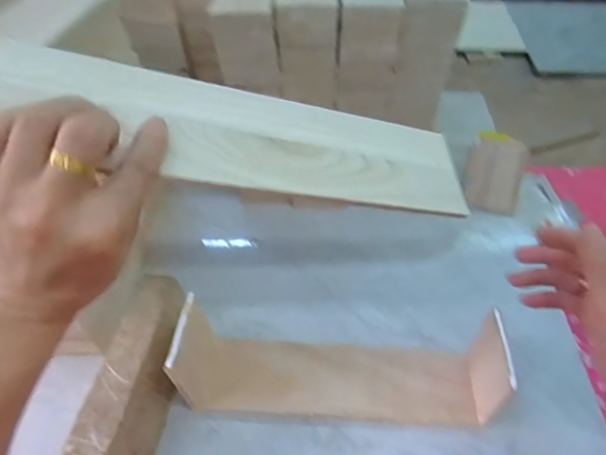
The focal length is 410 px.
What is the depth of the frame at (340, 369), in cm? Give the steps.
Edges: (168, 351), (514, 369)
True size: about 39.3 cm
Size in the image = sqrt((514 - 168)^2 + (369 - 351)^2) = 346 px
Distance from the camera = focal length * true size / size in the image = 410 * 39.3 / 346 = 46.6 cm
